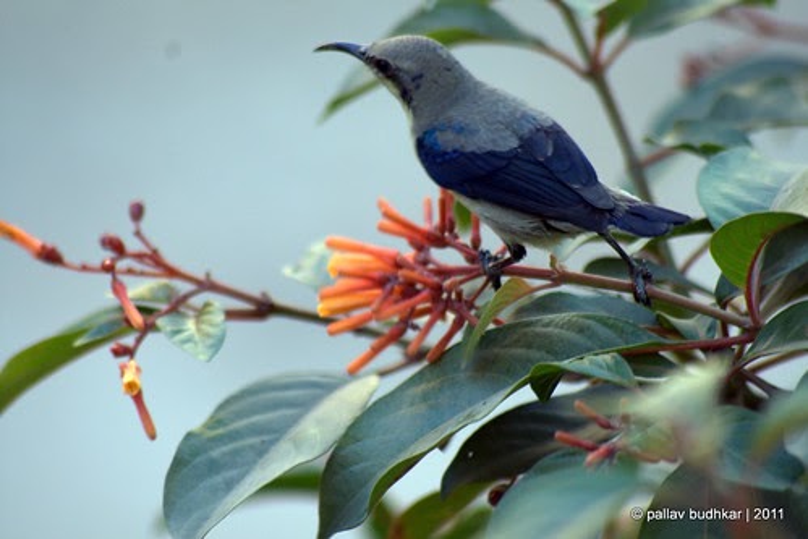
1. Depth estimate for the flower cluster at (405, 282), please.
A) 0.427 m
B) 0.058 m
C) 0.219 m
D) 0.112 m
A
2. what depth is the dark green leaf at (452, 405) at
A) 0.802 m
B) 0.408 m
B
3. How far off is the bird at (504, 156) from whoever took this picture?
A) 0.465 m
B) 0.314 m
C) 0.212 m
A
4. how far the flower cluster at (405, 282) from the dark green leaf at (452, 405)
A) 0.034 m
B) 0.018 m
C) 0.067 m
A
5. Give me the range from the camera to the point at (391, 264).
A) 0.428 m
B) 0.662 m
A
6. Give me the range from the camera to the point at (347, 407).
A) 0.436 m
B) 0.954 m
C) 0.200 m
A
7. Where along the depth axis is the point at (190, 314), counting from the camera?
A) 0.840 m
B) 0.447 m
B
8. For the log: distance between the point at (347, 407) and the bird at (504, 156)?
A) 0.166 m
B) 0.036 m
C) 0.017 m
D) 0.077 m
D
